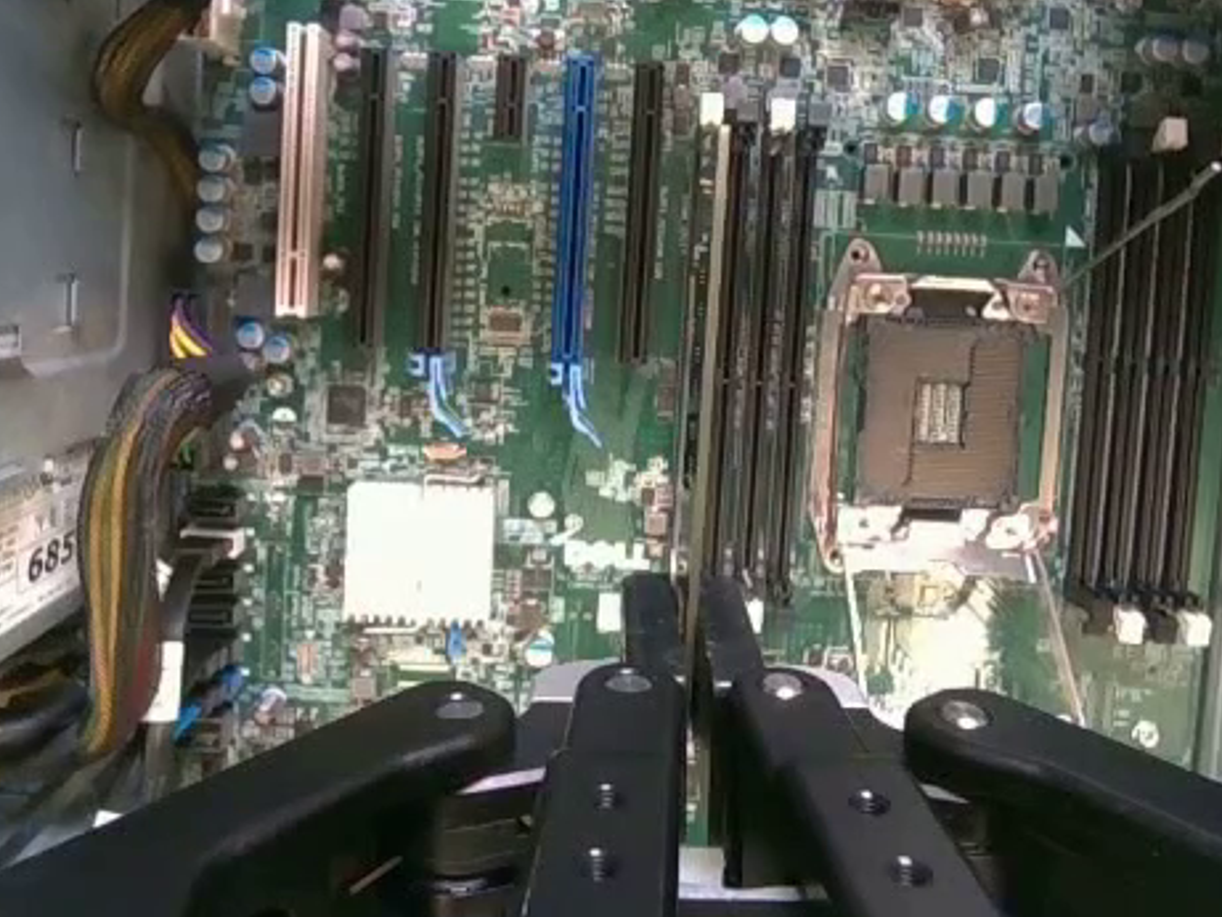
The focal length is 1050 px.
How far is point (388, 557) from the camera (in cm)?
31.7
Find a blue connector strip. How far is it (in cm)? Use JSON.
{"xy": [568, 377], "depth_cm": 30.8}
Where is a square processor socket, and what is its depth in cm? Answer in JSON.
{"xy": [944, 377], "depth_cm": 32.0}
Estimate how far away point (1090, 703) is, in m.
0.325
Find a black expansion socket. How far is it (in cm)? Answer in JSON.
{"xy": [650, 72], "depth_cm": 30.6}
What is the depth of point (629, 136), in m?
0.315
